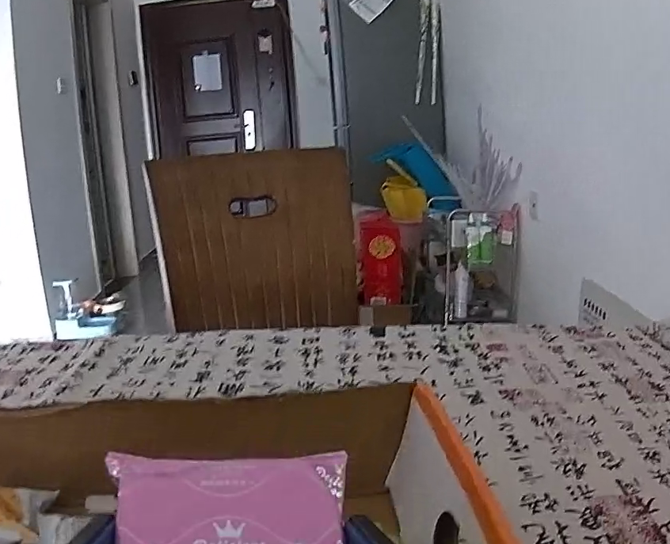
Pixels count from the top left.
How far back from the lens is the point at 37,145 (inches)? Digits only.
101.2

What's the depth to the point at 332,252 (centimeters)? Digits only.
116.6

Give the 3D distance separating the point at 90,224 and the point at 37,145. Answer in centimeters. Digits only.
78.3

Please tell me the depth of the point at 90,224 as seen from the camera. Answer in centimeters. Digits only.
326.8

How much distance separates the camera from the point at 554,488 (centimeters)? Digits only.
32.3

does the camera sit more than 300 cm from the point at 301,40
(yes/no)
yes

